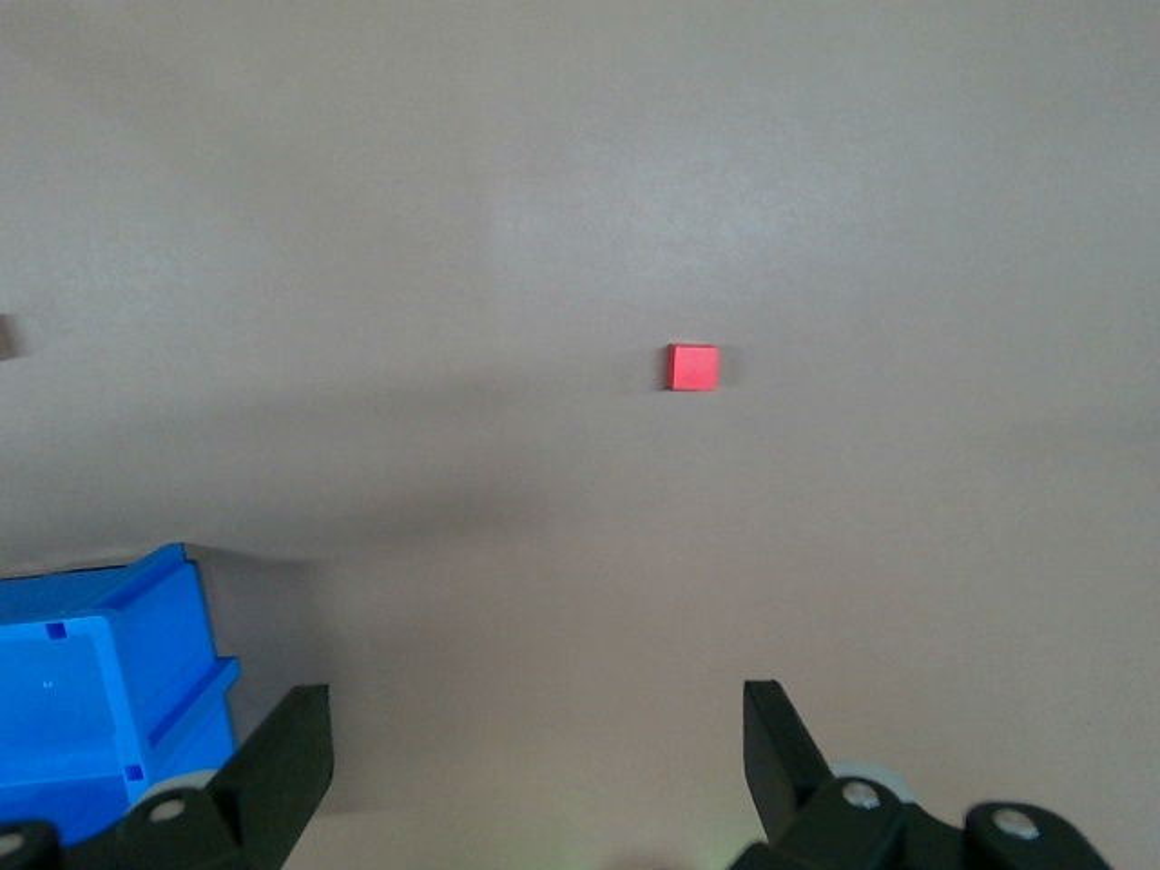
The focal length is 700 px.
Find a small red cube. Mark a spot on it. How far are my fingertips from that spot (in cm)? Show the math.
Where the fingertips would meet: at (538, 693), depth ≈ 16.4 cm
Small red cube: at (695, 363), depth ≈ 57.3 cm
Forward = object depth - fingertip depth = 57.3 - 16.4 = 40.9 cm
Right of the fingertips ≈ 10.1 cm
Down from the fingertips ≈ -12.0 cm
Total distance = √(forward² + right² + down²) = √(40.9² + 10.1² + (-12.0)²) = 43.8 cm
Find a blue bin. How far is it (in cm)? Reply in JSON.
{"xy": [115, 680], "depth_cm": 48.7}
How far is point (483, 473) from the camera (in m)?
0.620
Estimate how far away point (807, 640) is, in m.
0.657
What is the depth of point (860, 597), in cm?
64.9
